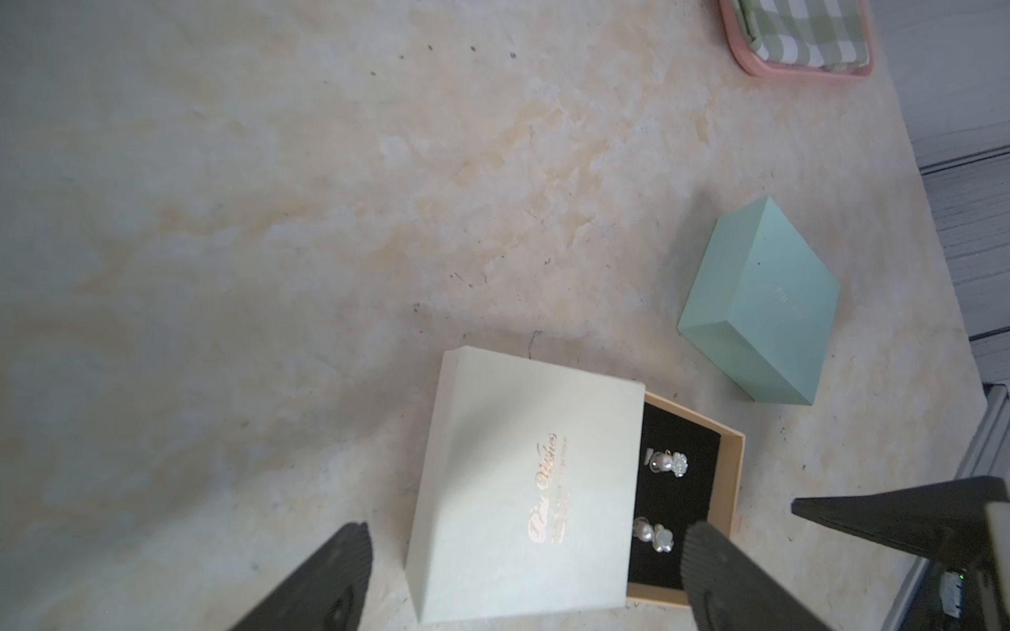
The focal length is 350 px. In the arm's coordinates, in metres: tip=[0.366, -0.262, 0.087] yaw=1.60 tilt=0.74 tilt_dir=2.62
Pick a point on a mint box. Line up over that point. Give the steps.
Mint box: at (759, 301)
Going straight down, the gripper lands at: (474, 496)
Offset right in the picture ≈ 0.175 m
Offset up in the picture ≈ 0.084 m
Picture right, in the arm's axes = (cos(yaw), sin(yaw)) = (cos(1.60), sin(1.60)) = (-0.029, 1.000)
Picture up, in the arm's axes = (-sin(yaw), cos(yaw)) = (-1.000, -0.029)
Move = offset right · picture right + offset up · picture up = 0.175 · (-0.029, 1.000) + 0.084 · (-1.000, -0.029) = (-0.089, 0.173) m
New position = tip + move = (0.366, -0.262) + (-0.089, 0.173) = (0.277, -0.089) m
Distance to move = √((-0.089)² + 0.173²) = 0.195 m
Already lined up (within 0.02 m)? 0.195 ≥ 0.02, so no
